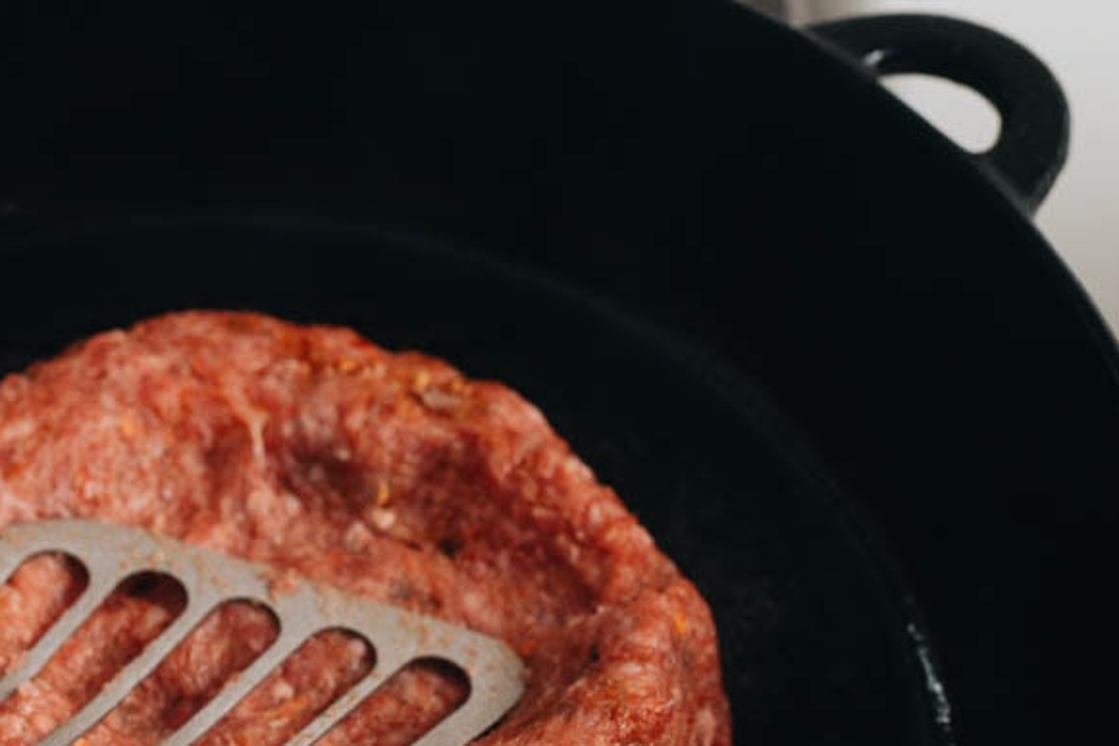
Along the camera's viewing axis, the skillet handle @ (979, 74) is 42 cm out.
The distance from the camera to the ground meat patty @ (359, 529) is 41 cm.
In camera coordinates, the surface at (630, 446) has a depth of 44 cm.
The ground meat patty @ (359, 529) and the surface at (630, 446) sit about 6 cm from each other.
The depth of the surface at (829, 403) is 45 cm.
